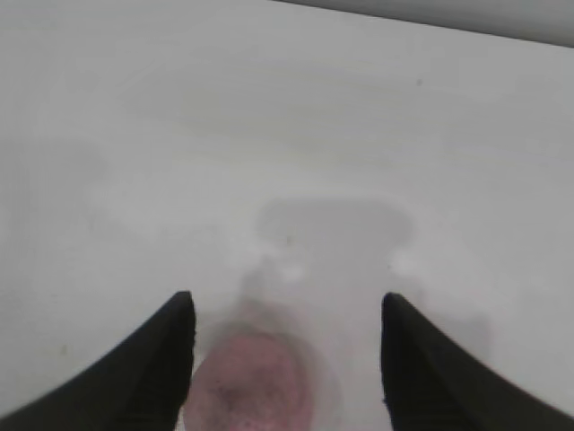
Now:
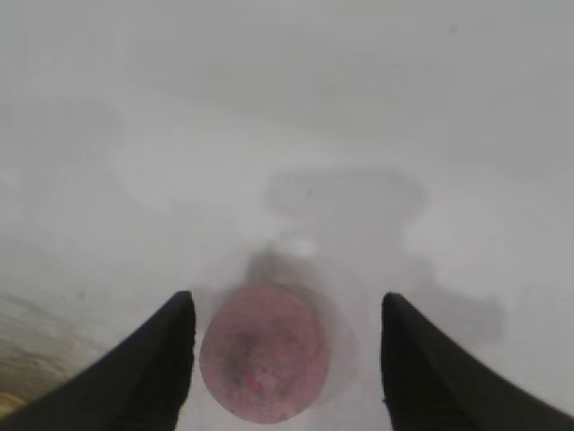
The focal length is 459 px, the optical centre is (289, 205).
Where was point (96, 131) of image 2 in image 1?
[78, 186]
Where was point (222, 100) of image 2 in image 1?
[202, 152]
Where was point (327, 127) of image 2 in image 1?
[304, 177]
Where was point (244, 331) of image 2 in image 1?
[226, 385]
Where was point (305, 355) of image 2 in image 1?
[288, 406]
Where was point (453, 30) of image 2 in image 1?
[418, 83]
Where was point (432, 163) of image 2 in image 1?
[405, 209]
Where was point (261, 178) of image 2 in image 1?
[241, 227]
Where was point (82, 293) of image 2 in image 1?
[64, 349]
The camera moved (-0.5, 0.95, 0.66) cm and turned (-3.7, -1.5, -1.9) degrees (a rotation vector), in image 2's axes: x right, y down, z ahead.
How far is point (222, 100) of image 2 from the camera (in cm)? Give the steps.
Same point in image 1: (202, 152)
Lens distortion: small
With the camera's turn undone = (202, 152) rotated by (3.7, 1.5, 1.9) degrees = (216, 119)
Disparity in y = 119 - 100 = 19 px
Pixels from centre = 119 - 205 = -86 px
Depth = (focal length * move down - pixels from centre * move ahead) / disparity = (459 * 0.95 - (-86) * 0.66) / 19 = (436.05 - (-56.76)) / 19 = 492.81 / 19 = 25.9 cm
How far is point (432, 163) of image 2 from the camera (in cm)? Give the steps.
Same point in image 1: (405, 209)
Lens distortion: small
With the camera's turn undone = (405, 209) rotated by (3.7, 1.5, 1.9) degrees = (418, 183)
Disparity in y = 183 - 163 = 20 px
Pixels from centre = 183 - 205 = -22 px
Depth = (focal length * move down - pixels from centre * move ahead) / disparity = (459 * 0.95 - (-22) * 0.66) / 20 = (436.05 - (-14.52)) / 20 = 450.57 / 20 = 22.5 cm
